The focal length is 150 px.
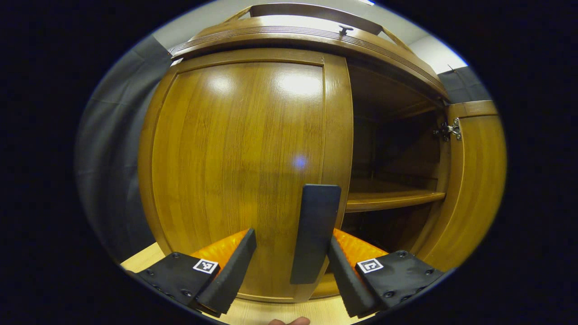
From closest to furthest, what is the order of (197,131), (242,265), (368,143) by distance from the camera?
(242,265), (197,131), (368,143)

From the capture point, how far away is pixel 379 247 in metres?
0.342

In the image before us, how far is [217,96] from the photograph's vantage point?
131 millimetres

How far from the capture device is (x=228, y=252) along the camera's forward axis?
0.088 meters

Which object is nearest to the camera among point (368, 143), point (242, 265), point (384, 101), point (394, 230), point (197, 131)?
point (242, 265)

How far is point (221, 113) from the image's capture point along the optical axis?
0.433ft

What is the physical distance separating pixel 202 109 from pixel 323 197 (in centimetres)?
16.0

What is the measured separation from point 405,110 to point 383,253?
371mm

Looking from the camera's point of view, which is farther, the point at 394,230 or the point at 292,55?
the point at 394,230

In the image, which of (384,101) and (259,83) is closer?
(259,83)

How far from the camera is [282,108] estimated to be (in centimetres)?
13.7

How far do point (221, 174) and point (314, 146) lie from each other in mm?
99

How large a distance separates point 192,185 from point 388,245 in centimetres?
52.8

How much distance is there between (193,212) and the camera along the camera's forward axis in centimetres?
13.4

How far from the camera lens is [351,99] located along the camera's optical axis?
0.141m

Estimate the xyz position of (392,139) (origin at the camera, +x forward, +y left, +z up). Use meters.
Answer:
(0.382, -0.343, 0.092)

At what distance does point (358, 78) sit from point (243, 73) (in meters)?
0.189

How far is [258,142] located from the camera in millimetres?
136

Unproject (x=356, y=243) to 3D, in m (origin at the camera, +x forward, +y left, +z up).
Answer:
(0.096, -0.058, -0.078)

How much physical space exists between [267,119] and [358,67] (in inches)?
6.87

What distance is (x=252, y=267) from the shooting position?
0.472ft

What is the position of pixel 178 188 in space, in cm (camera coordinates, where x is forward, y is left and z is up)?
(13.1, 12.9, -3.3)
